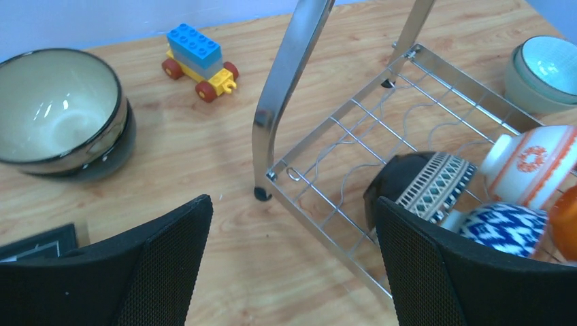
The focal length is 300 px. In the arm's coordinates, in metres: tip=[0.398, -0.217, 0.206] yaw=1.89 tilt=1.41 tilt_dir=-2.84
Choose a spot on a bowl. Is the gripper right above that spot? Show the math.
Bowl: at (67, 115)
Spot straight below the gripper: (281, 274)
Error right in the image ≈ -0.244 m
Error up in the image ≈ 0.148 m
Image right, in the arm's axes = (cos(yaw), sin(yaw)) = (cos(1.89), sin(1.89)) = (-0.314, 0.949)
Image up, in the arm's axes = (-sin(yaw), cos(yaw)) = (-0.949, -0.314)
Move = error right × image right + error up × image up = -0.244 × (-0.314, 0.949) + 0.148 × (-0.949, -0.314) = (-0.064, -0.278) m
Goal = tip + move = (0.398, -0.217) + (-0.064, -0.278) = (0.334, -0.495) m
Distance to move = √((-0.064)² + (-0.278)²) = 0.285 m
Lined up (within 0.02 m)? 0.285 ≥ 0.02, so no
